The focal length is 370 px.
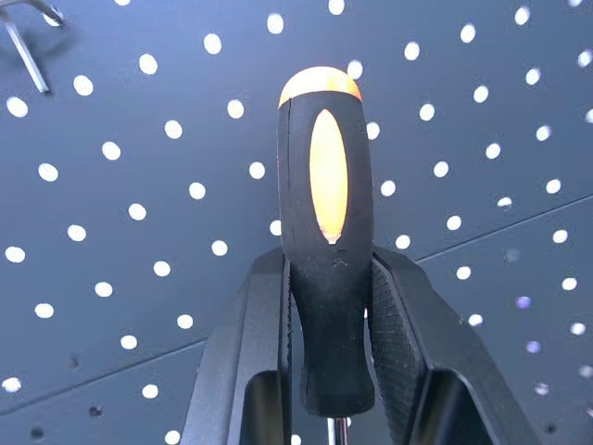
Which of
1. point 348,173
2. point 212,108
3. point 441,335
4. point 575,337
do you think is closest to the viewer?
point 441,335

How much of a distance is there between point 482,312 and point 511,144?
7.6cm

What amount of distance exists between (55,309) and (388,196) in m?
0.14

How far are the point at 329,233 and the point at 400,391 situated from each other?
3.6cm

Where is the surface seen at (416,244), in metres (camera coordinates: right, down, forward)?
(0.052, 0.009, 0.158)

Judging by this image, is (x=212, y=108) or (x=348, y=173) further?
(x=212, y=108)

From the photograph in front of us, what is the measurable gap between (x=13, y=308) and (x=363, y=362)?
0.14m

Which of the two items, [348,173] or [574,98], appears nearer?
[348,173]

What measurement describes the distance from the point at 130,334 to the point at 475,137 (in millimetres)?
164

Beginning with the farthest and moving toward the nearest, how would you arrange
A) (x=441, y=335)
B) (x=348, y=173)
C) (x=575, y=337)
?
(x=575, y=337), (x=348, y=173), (x=441, y=335)

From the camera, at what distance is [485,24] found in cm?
14.4

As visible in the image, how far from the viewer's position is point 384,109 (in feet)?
0.48

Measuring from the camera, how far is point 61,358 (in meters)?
0.15

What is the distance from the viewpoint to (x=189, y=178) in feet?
0.46

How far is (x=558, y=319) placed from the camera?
17.2 centimetres

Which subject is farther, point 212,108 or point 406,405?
point 212,108

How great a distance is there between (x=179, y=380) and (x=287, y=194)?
0.358 feet

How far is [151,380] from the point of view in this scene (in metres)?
0.15

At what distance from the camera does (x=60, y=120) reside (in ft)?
0.44

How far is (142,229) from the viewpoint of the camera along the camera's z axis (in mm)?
142

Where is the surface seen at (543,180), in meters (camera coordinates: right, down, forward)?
(0.109, -0.019, 0.159)

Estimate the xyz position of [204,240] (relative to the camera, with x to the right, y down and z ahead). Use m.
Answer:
(-0.037, 0.007, 0.146)

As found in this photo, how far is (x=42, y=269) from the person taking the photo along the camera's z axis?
0.460ft
